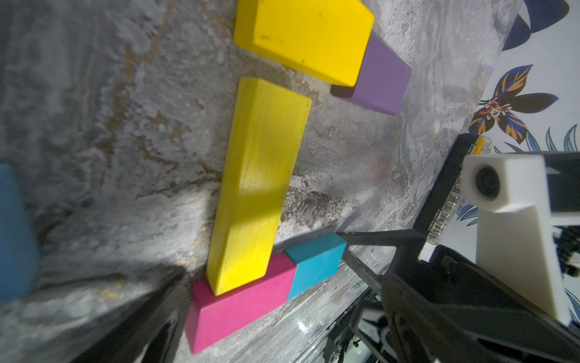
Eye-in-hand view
Input: From the camera, how far is the long yellow block seen at (270, 114)? Use cm.
Output: 7.5 cm
Input: I want to touch the magenta block seen at (220, 314). How should I move, in my own frame? Use cm.
Output: Left 3.2 cm, down 1.4 cm, back 0.3 cm
Input: How far off is the small purple block seen at (377, 92) from the fingertips in each gripper direction? Use cm.
Output: Right 5.2 cm, up 7.4 cm, forward 6.0 cm
